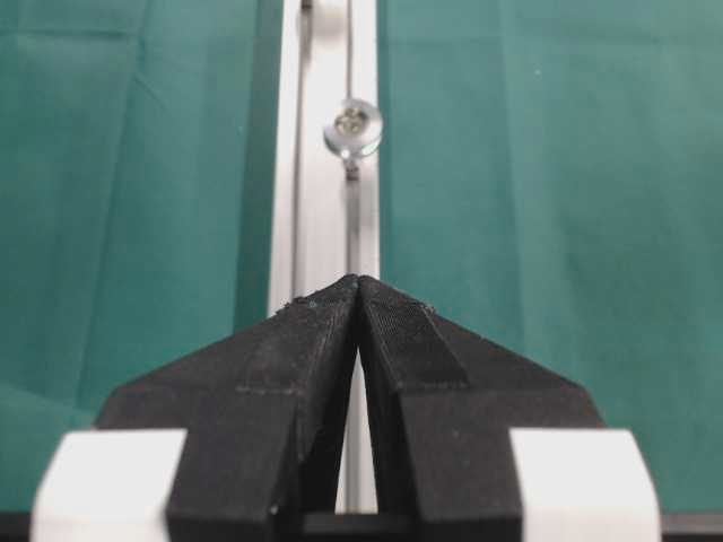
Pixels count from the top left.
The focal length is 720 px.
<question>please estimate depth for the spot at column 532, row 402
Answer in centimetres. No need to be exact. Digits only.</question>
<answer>6</answer>
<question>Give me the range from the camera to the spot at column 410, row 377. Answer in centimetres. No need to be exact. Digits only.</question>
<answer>7</answer>
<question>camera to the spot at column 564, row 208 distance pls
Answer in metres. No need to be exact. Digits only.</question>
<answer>0.43</answer>
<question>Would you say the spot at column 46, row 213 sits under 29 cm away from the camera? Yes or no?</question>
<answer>No.</answer>
